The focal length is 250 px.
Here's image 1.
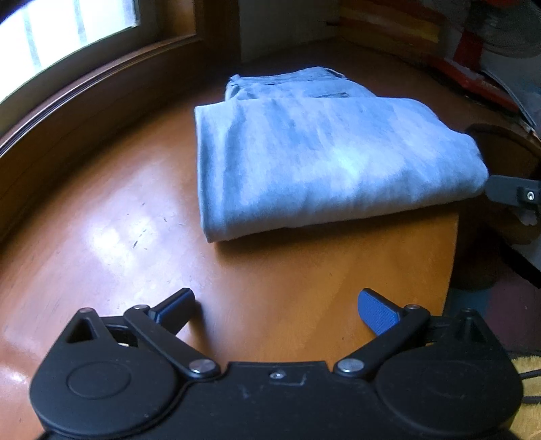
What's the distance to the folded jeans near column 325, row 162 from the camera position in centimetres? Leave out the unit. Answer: 18.2
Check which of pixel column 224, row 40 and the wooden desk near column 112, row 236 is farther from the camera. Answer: pixel column 224, row 40
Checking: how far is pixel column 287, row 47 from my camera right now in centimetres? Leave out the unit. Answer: 56.0
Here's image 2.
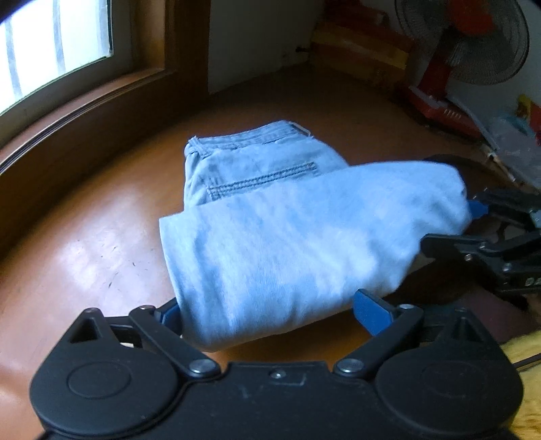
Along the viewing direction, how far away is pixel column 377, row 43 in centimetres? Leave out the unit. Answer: 68.5
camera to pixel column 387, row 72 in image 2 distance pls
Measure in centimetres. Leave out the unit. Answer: 74.1
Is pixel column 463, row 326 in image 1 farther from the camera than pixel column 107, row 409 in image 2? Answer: yep
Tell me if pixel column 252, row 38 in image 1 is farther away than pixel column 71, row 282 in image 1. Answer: yep
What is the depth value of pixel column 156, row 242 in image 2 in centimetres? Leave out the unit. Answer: 24.2
